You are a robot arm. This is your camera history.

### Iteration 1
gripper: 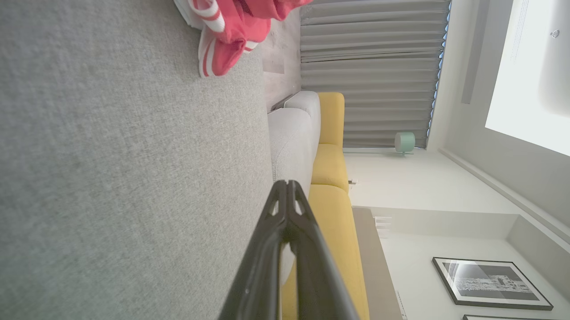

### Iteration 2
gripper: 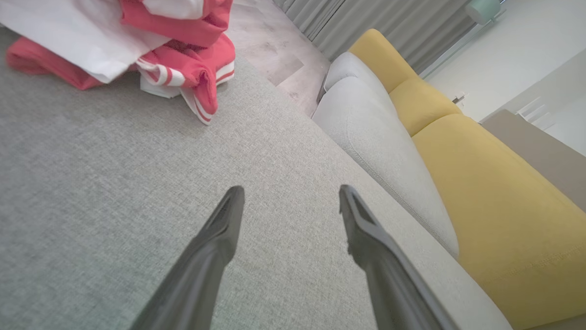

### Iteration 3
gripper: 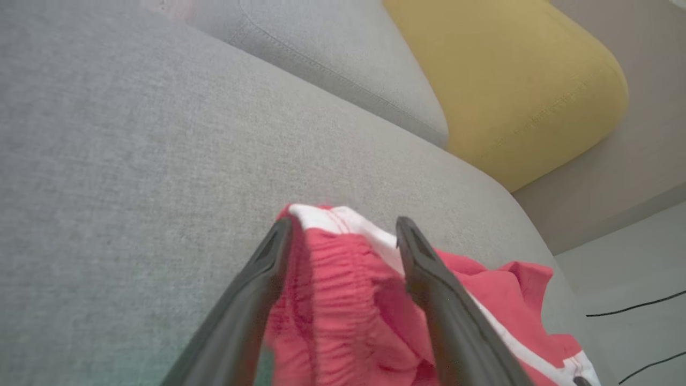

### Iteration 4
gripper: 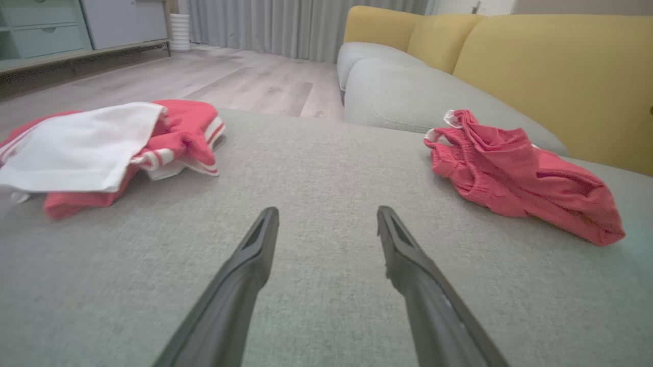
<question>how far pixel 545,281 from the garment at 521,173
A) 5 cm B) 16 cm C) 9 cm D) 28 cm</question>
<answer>C</answer>
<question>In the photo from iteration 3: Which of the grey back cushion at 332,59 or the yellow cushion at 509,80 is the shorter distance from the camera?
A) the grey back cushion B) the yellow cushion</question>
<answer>A</answer>
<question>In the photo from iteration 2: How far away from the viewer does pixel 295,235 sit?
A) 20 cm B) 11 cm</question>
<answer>A</answer>
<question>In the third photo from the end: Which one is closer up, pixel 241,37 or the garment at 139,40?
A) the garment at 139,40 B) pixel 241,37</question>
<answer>A</answer>
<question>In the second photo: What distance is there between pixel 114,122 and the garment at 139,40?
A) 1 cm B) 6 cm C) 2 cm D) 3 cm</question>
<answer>B</answer>
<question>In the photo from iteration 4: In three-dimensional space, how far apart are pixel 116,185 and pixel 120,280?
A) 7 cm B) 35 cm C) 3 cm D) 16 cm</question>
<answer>A</answer>
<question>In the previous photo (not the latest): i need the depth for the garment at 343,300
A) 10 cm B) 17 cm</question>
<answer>A</answer>
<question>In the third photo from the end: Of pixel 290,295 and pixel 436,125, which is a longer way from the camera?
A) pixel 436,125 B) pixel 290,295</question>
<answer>A</answer>
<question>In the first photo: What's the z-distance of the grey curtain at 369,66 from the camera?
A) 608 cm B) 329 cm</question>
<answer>B</answer>
